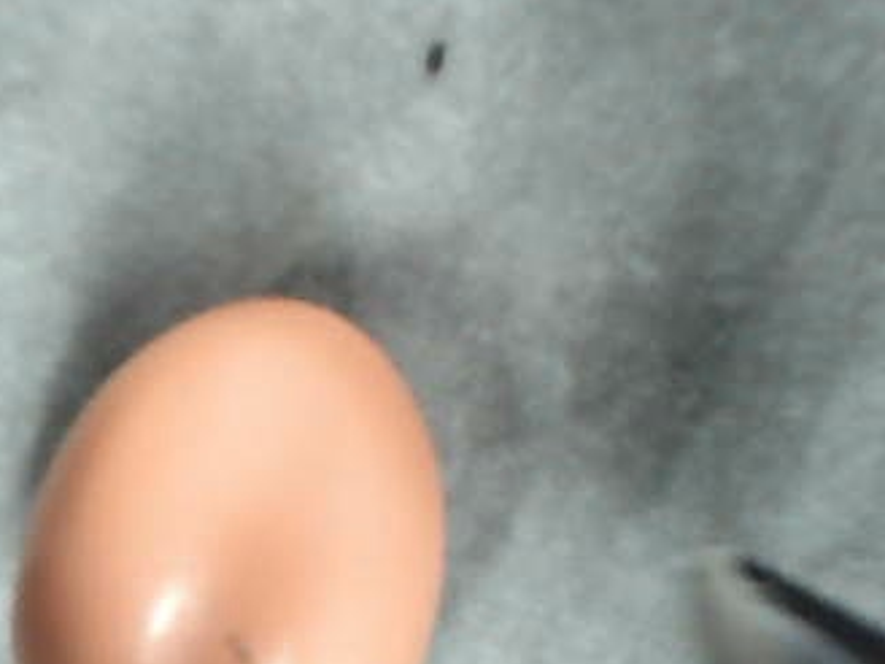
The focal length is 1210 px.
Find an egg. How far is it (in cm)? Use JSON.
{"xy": [233, 578], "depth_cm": 11.5}
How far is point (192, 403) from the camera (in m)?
0.119
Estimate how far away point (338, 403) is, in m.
0.119
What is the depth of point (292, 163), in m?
0.148
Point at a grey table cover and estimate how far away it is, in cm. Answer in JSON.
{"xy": [716, 98], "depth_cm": 14.4}
